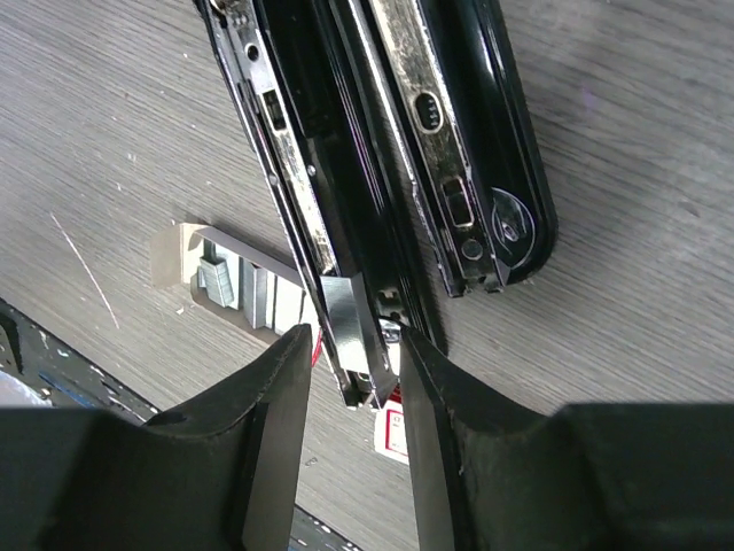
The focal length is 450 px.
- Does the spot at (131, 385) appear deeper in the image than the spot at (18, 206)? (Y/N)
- Y.
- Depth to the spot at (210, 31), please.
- 12.2 cm.
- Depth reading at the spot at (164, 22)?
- 16.1 cm.
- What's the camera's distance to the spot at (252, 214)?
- 18.9 cm.
